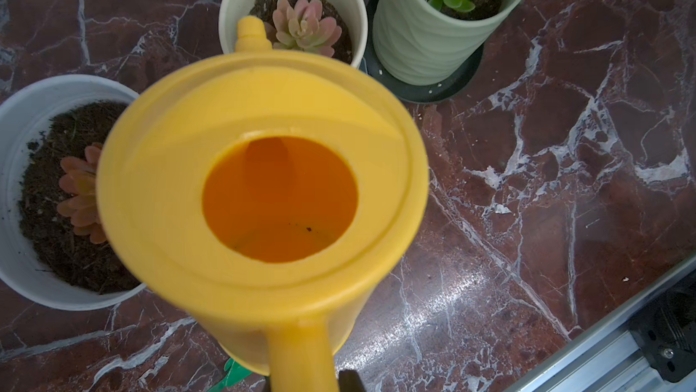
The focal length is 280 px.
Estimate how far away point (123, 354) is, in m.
0.281
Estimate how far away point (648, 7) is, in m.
0.315
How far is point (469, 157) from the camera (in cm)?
30.2
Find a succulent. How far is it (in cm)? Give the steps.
Position in the image: (299, 31)
Endpoints: (272, 20), (341, 30)
Span in pixels = sqrt((341 - 272)^2 + (30 - 20)^2) = 70 px
True span ≈ 5.1 cm
Distance from the camera = focal length * true span / span in pixels = 280 * 5.1 / 70 = 20.4 cm
